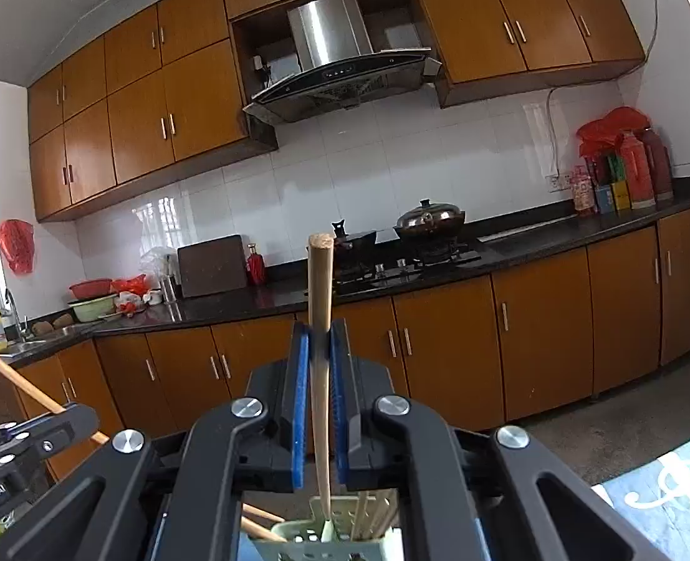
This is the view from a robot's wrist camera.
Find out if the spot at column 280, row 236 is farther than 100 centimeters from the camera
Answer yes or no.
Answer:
yes
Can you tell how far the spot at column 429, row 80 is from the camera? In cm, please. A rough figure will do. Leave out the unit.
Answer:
170
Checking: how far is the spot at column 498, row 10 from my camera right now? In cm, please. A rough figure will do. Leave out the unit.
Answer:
131
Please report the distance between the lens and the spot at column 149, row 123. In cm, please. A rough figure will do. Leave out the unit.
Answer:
164
